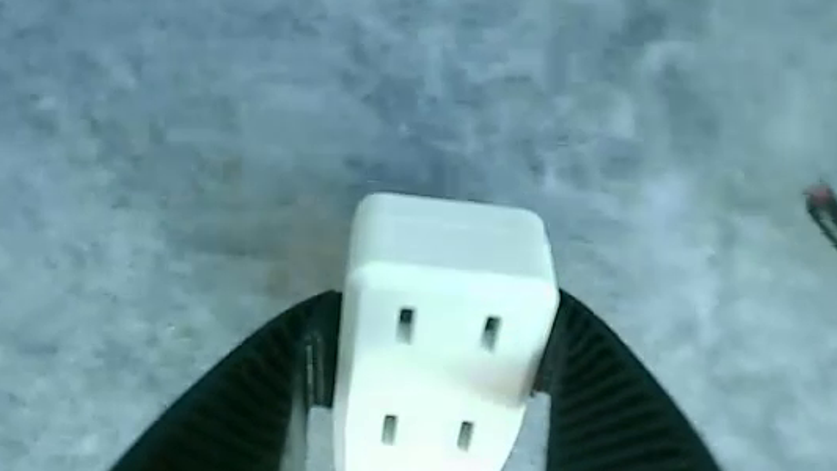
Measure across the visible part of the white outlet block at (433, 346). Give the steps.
Actual size ≈ 3.2 cm
Edges: (339, 335), (542, 359)
Apparent size = √((542 − 339)² + (359 − 335)²) = 204 px
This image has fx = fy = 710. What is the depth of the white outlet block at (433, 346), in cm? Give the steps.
Distance from the camera = focal length × actual size / apparent size = 710 × 3.2 / 204 = 11.1 cm
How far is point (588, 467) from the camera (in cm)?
8.8
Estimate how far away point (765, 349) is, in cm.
14.7
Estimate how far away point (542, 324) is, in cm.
10.9
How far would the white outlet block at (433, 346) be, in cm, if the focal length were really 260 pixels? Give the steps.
Distance from the camera = focal length × actual size / apparent size = 260 × 3.2 / 204 = 4.1 cm
